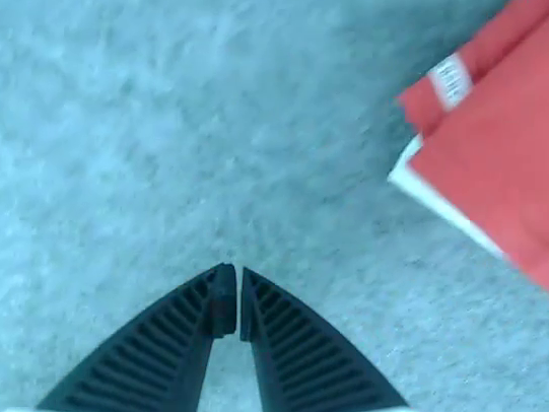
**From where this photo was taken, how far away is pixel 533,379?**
About 27 cm

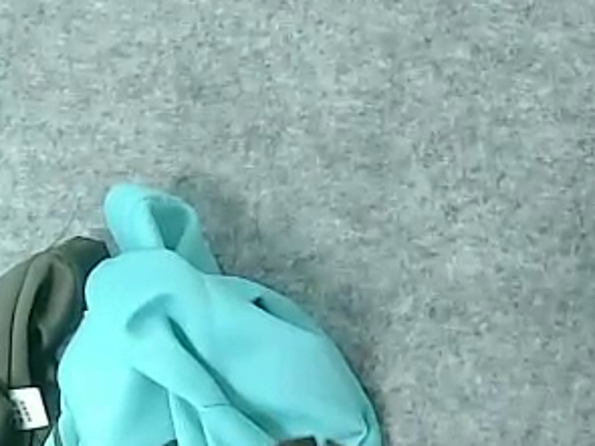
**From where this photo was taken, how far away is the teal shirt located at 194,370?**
About 27 cm

